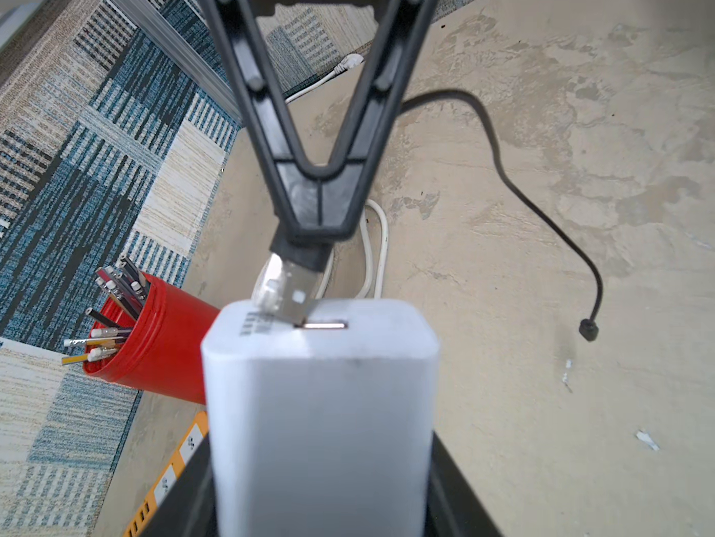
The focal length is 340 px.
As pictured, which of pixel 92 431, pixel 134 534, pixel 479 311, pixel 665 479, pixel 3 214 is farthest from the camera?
pixel 92 431

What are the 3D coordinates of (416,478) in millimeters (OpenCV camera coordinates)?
(12, 40, 74)

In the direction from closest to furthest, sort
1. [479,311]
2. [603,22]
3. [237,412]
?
[237,412] → [479,311] → [603,22]

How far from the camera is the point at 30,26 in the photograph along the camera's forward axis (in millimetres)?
470

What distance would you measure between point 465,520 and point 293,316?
0.049 m

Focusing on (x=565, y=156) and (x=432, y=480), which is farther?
(x=565, y=156)

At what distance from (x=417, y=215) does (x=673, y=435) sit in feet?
0.799

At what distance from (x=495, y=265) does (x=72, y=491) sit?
60.9 cm

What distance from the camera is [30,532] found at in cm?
41.5

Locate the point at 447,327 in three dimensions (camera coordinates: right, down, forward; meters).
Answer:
(0.076, 0.047, 0.312)

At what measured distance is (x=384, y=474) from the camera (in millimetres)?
72

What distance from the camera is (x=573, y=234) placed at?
290 mm

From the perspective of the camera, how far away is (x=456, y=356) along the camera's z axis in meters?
0.298

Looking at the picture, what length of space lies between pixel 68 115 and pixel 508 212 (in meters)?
0.659

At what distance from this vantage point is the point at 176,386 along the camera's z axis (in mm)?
353

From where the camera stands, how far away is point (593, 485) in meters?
0.226

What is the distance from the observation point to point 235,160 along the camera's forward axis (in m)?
0.695

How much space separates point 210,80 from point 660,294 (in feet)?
2.699

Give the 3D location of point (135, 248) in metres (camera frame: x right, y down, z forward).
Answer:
(-0.390, -0.033, 0.566)

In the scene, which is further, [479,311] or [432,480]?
[479,311]

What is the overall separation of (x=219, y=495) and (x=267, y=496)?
1.1cm

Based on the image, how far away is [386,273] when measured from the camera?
0.369 meters

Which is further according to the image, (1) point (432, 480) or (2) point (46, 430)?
(2) point (46, 430)
